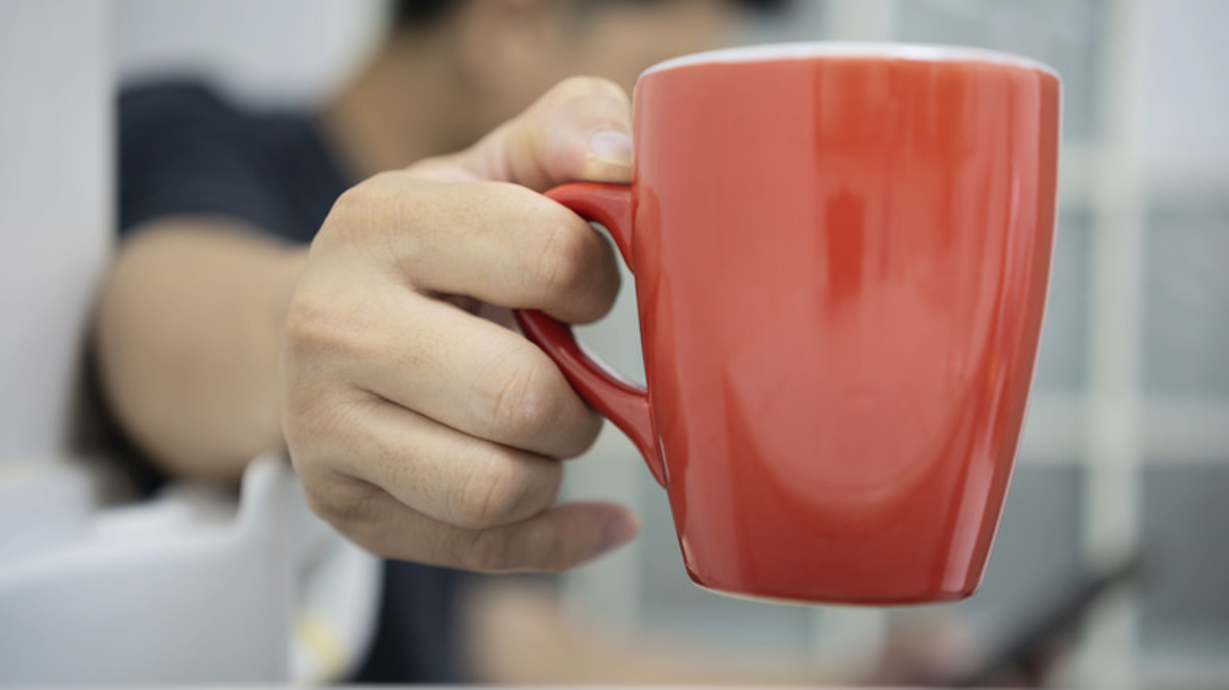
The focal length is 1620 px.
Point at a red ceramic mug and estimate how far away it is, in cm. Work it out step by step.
Position in the image: (831, 309)
Opposite edges: (807, 597), (854, 44)
Size in pixels = √((854 - 807)² + (597 - 44)²) = 555 px
Real size ≈ 10.5 cm
Depth = focal length · real size / size in pixels = 1620 · 10.5 / 555 = 30.6 cm
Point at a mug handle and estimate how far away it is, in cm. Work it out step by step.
Position in the image: (574, 353)
Opposite edges: (580, 183), (662, 485)
Size in pixels = √((662 - 580)² + (485 - 183)²) = 313 px
Real size ≈ 6.7 cm
Depth = focal length · real size / size in pixels = 1620 · 6.7 / 313 = 34.7 cm
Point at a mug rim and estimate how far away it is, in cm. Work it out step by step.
Position in the image: (851, 54)
Opposite edges: (640, 76), (1056, 70)
Size in pixels = √((1056 - 640)² + (76 - 70)²) = 416 px
Real size ≈ 7.7 cm
Depth = focal length · real size / size in pixels = 1620 · 7.7 / 416 = 30.0 cm
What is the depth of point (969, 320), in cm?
30.4
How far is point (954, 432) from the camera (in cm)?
30.9
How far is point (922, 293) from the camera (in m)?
0.300
